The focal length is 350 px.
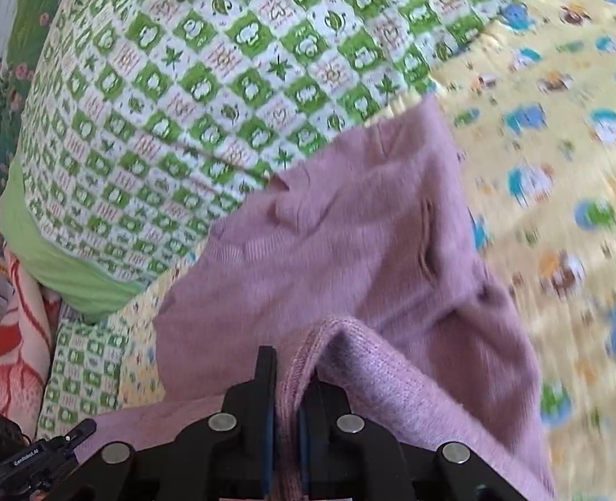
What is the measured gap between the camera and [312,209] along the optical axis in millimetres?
353

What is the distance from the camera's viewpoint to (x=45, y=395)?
1.853ft

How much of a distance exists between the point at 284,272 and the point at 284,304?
38 mm

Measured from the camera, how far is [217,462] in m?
0.065

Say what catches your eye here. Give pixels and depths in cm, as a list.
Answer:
- sweater (342,256): 28.2 cm
- orange patterned blanket (12,362): 55.4 cm

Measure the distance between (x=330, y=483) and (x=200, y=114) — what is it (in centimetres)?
40.2

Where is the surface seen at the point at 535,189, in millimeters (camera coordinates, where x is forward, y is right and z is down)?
(197, 157, -44)

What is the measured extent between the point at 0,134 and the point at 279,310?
3.117ft

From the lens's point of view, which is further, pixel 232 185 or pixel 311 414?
pixel 232 185

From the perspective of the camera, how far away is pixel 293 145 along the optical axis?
417 millimetres

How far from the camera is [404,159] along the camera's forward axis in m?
0.272

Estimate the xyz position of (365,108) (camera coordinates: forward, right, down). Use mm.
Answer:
(371, 69, -164)

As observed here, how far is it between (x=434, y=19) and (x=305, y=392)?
364 millimetres

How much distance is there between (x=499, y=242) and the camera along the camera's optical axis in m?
0.215

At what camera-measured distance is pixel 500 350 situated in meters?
0.175

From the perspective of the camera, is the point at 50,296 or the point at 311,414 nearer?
the point at 311,414

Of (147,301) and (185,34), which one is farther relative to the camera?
(147,301)

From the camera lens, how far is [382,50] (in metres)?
0.311
